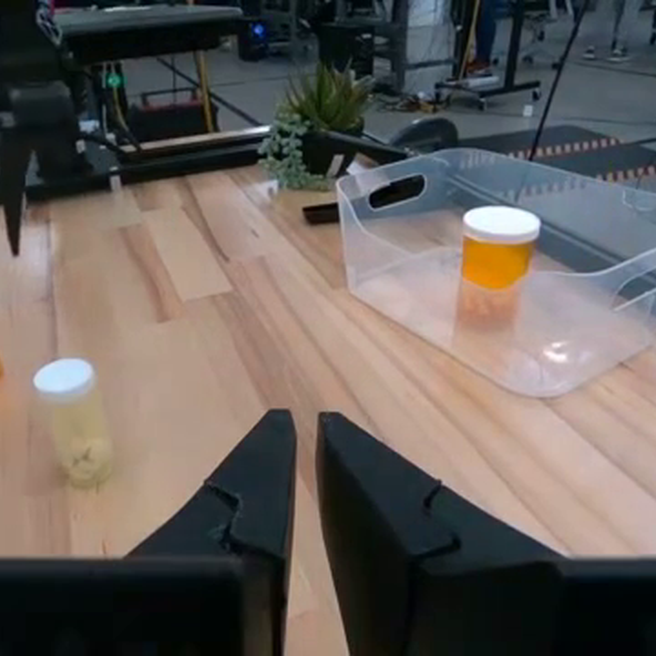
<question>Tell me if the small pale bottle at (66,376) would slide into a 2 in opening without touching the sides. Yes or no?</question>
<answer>yes</answer>
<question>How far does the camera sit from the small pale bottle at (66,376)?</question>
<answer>I'd say 276 mm.</answer>
